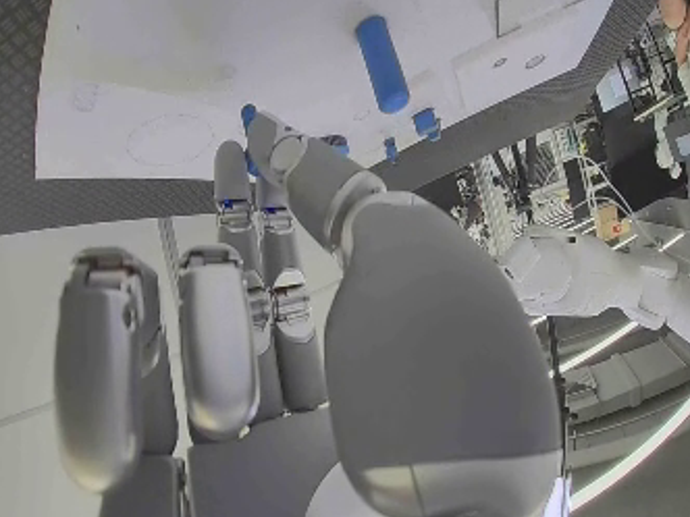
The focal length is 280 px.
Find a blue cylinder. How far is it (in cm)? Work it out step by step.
Pixel: (391, 90)
Edges: (368, 17), (397, 111)
Size in the image = √((397 − 368)² + (111 − 17)²) = 98 px
Real size ≈ 4.4 cm
Depth = focal length × real size ÷ size in the image = 280 × 4.4 ÷ 98 = 12.6 cm
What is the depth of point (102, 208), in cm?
23.5
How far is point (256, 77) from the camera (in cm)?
15.0
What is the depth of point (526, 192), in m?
0.712
